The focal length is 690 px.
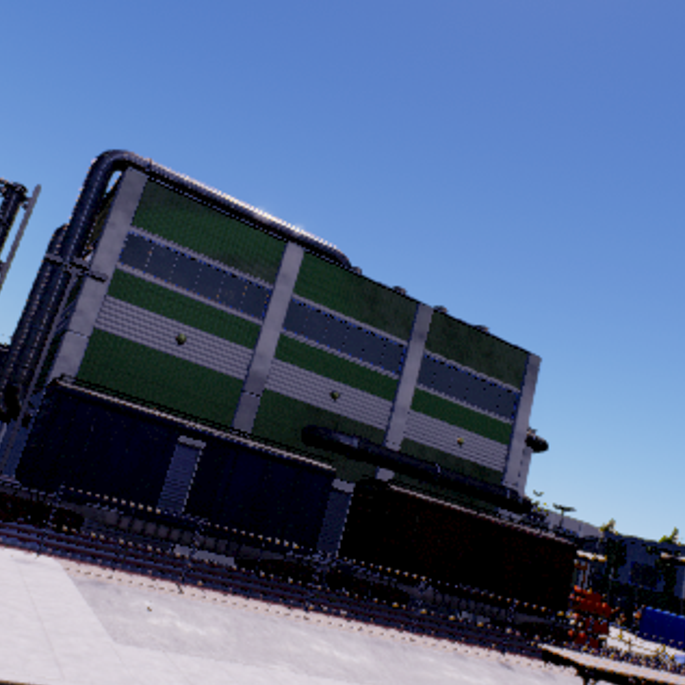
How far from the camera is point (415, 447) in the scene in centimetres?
3592

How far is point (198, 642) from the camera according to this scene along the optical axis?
16172 mm

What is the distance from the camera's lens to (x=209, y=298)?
31.2 meters

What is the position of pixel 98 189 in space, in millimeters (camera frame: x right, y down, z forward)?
(-10669, -6630, 29853)

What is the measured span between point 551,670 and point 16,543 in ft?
64.1

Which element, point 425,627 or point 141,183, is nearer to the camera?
point 425,627

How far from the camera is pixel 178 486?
1180 inches

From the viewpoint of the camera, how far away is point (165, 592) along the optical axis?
1953 cm

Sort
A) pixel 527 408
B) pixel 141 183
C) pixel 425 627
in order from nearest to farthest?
pixel 425 627 < pixel 141 183 < pixel 527 408

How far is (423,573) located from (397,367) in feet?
35.2

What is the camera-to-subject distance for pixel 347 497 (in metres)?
34.0

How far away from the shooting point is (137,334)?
1158 inches

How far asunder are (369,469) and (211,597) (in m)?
14.9

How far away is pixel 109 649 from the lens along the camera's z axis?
38.5 feet

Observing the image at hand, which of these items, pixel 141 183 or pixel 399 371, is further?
pixel 399 371

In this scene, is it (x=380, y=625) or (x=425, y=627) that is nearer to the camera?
(x=380, y=625)

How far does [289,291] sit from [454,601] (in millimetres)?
15736

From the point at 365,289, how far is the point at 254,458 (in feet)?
40.8

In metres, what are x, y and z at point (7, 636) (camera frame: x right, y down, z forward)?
(-5.32, 4.66, 10.81)

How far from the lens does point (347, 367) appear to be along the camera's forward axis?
34369mm

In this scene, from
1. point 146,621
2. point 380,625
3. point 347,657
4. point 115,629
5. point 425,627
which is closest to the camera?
point 115,629

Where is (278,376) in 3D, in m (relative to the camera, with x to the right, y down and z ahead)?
(-3.07, 1.60, 32.48)

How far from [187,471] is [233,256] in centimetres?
991
